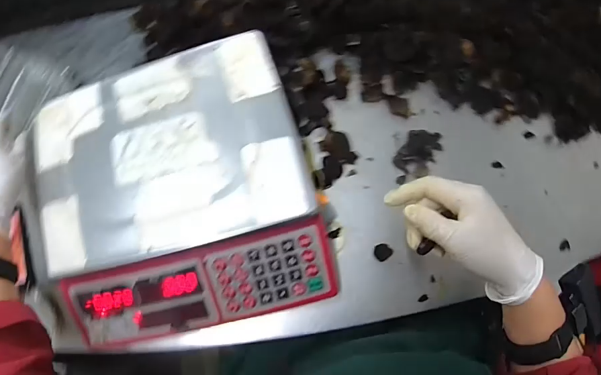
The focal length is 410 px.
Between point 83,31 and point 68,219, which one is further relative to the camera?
point 83,31

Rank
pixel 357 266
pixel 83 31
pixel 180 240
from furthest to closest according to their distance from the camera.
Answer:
pixel 83 31
pixel 357 266
pixel 180 240

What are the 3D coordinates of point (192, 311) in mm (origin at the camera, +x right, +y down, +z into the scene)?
(-113, 135, 424)

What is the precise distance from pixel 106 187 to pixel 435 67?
449mm

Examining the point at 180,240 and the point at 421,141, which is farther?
the point at 421,141

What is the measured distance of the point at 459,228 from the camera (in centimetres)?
32.4

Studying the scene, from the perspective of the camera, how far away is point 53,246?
0.380 m

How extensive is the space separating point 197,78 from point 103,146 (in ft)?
0.422

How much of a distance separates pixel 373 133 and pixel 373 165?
0.044m

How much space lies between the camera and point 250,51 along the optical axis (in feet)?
1.438

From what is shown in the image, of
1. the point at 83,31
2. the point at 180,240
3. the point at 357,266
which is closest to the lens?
the point at 180,240

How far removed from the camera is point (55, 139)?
1.363ft

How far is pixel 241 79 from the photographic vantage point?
42.7 cm

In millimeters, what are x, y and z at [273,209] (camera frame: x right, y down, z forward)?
(-25, 21, 393)

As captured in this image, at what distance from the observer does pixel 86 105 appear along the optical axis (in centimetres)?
42.5

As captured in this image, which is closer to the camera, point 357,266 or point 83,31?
point 357,266

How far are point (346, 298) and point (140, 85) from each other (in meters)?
0.345

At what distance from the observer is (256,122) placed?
41.7 centimetres

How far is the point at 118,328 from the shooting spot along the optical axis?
419 mm

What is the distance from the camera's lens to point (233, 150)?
407 mm

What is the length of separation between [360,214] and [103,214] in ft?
0.973

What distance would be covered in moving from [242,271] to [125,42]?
398 millimetres

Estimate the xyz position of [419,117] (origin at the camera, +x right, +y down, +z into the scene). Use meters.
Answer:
(0.164, -0.091, 0.537)
